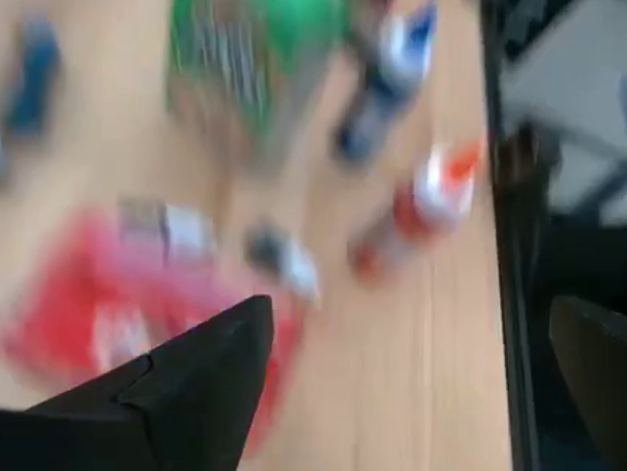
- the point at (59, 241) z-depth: 10.1 inches
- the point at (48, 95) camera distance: 11.4 inches
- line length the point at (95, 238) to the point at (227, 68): 4.5 inches
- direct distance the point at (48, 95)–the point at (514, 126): 12.8 inches
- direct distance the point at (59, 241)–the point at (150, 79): 4.8 inches
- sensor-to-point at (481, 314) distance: 12.4 inches
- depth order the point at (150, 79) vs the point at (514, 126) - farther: the point at (514, 126)
